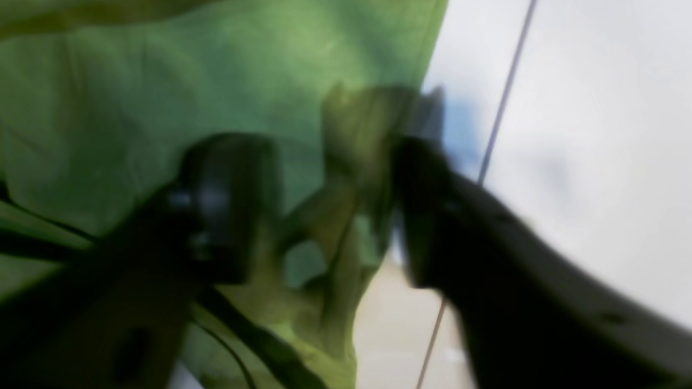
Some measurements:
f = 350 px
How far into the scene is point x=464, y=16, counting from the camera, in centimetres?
9.2 cm
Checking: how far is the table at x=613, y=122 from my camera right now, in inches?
3.9 in
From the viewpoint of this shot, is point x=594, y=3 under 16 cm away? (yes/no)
Yes
